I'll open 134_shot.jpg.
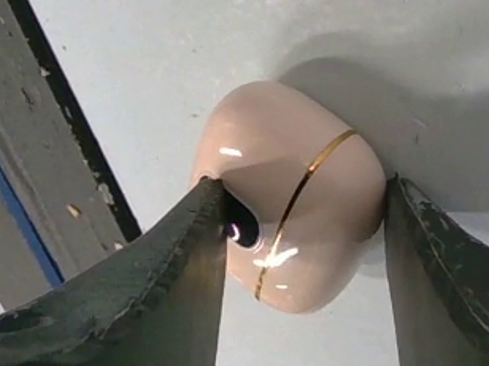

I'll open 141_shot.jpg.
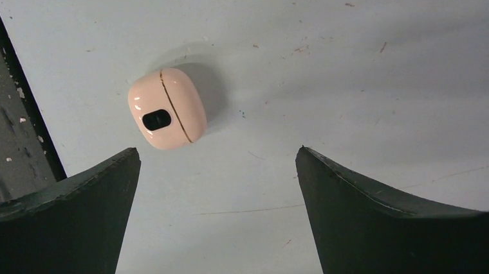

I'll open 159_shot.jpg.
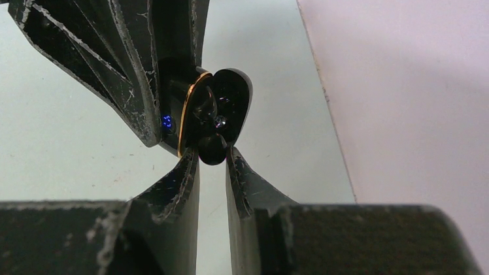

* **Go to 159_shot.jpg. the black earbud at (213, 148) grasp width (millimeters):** 14
